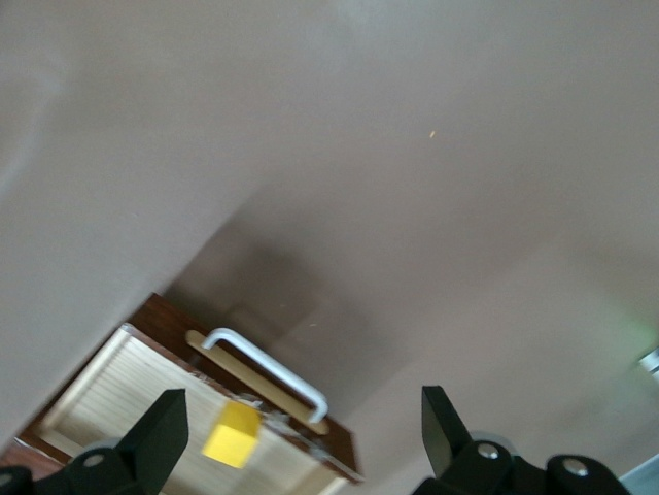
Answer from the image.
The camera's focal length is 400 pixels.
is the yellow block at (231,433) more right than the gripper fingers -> nope
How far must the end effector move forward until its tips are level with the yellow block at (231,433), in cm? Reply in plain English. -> Moving straight along its axis, the tool tip reaches the level of the yellow block at (231,433) after 27.1 centimeters.
